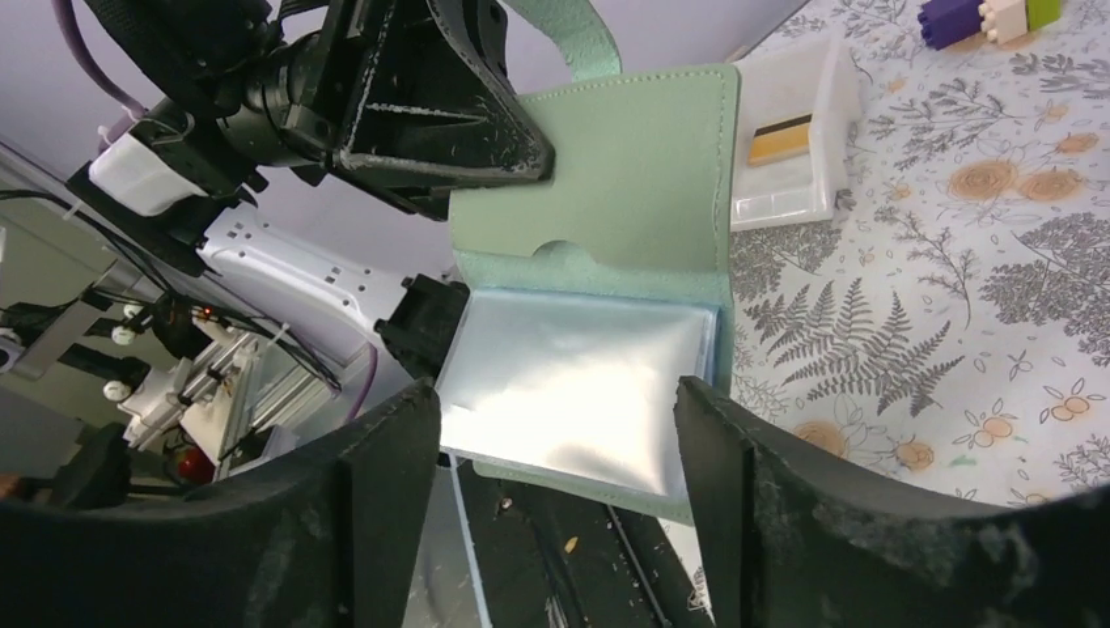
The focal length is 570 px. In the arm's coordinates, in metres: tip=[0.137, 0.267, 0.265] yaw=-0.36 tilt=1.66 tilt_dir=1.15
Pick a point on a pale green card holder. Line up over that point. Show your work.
Pale green card holder: pixel (614, 229)
Going straight down, the gripper lands at: (646, 469)
Gap right in the picture ~ 0.022 m, ignoring height (the point only appears left of the landing spot because of the viewpoint)
Gap up in the picture ~ 0.054 m
Picture right, in the arm's axes = (cos(yaw), sin(yaw)) = (cos(-0.36), sin(-0.36)) = (0.936, -0.352)
Picture up, in the arm's axes = (-sin(yaw), cos(yaw)) = (0.352, 0.936)
Move = gap right * picture right + gap up * picture up = 0.022 * (0.936, -0.352) + 0.054 * (0.352, 0.936) = (0.040, 0.043) m
Goal = tip + move = (0.137, 0.267) + (0.040, 0.043) = (0.177, 0.310) m
Length of the move = sqrt(0.040**2 + 0.043**2) = 0.059 m
Lined up to begin with (within 0.02 m)? 0.059 >= 0.02, so no
